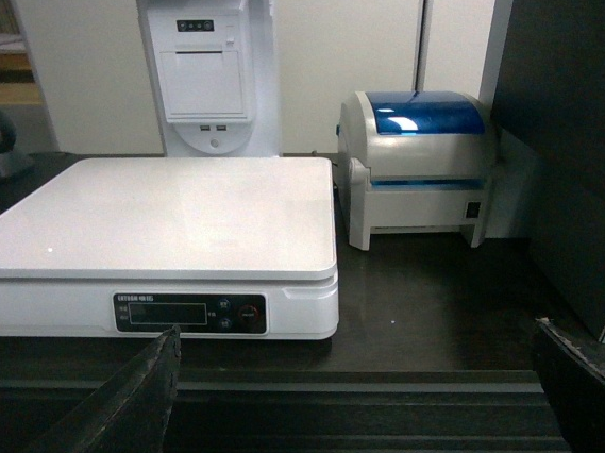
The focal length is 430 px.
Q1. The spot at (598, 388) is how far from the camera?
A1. About 76 millimetres.

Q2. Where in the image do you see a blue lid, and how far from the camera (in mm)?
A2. (419, 167), 492 millimetres

